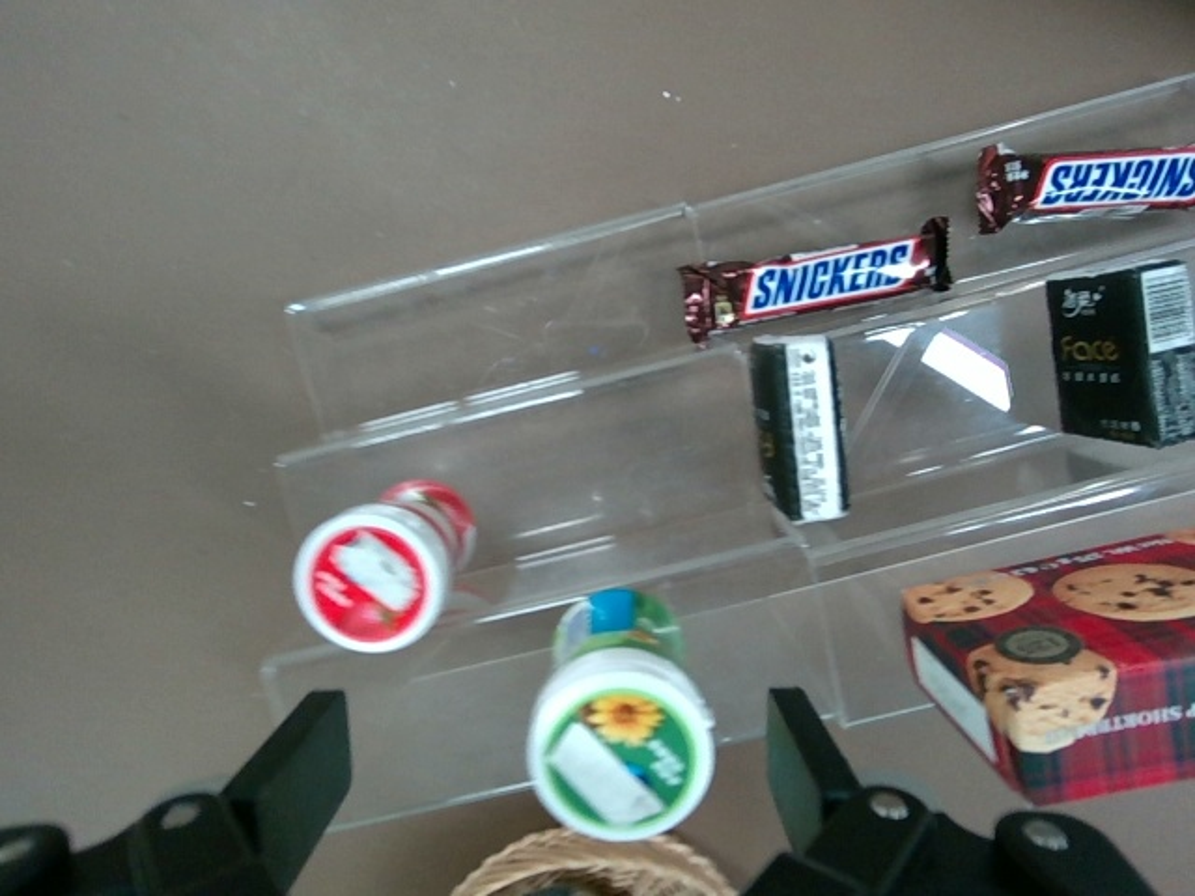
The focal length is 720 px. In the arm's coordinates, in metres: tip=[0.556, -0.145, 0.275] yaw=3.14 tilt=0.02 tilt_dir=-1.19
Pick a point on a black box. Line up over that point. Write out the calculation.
Black box: pixel (1121, 353)
Where the gripper would land: (595, 485)
Offset right in the picture ≈ 0.218 m
Offset up in the picture ≈ 0.072 m
Picture right, in the arm's axes = (cos(yaw), sin(yaw)) = (cos(3.14), sin(3.14)) = (-1.000, 0.002)
Picture up, in the arm's axes = (-sin(yaw), cos(yaw)) = (-0.002, -1.000)
Move = offset right × picture right + offset up × picture up = 0.218 × (-1.000, 0.002) + 0.072 × (-0.002, -1.000) = (-0.218, -0.072) m
Target = tip + move = (0.556, -0.145) + (-0.218, -0.072) = (0.338, -0.217) m
Distance to move = √((-0.218)² + (-0.072)²) = 0.230 m
Lined up before the move (within 0.02 m)? 0.230 ≥ 0.02, so no
